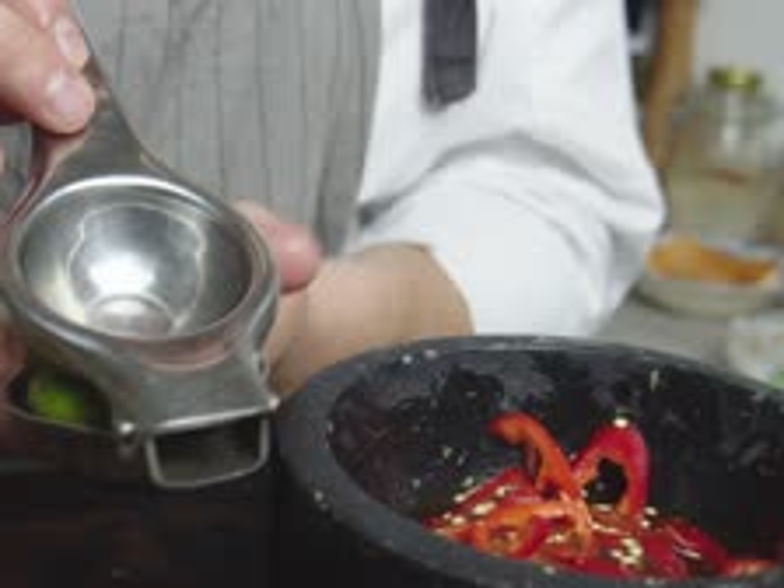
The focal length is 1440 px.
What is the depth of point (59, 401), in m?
0.44
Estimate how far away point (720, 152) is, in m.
1.81
